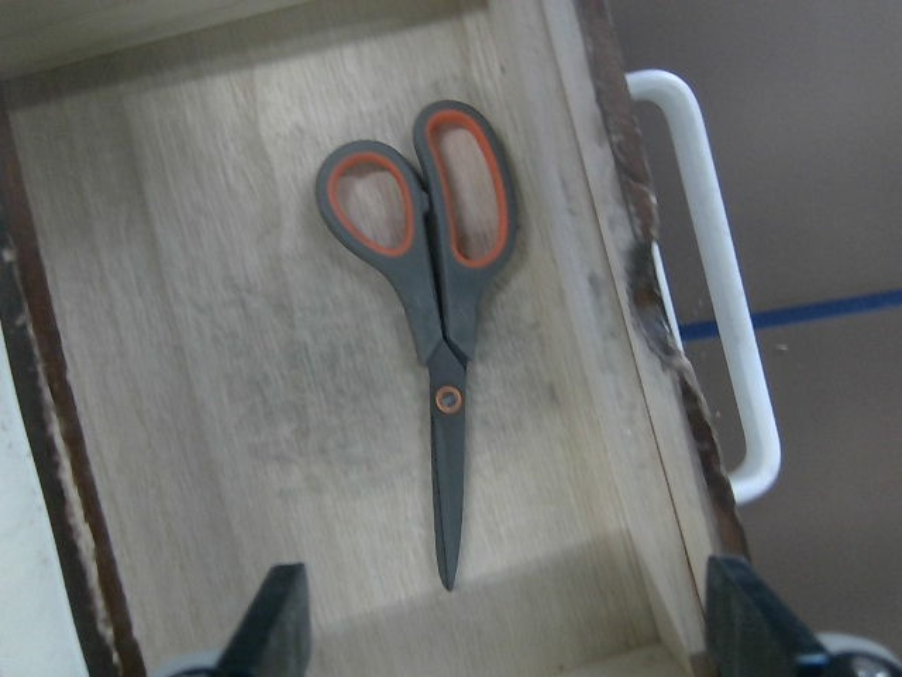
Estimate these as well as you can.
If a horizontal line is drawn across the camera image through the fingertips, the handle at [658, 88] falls above it.
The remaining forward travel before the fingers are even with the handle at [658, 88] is 3.5 inches.
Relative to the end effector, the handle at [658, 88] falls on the right.
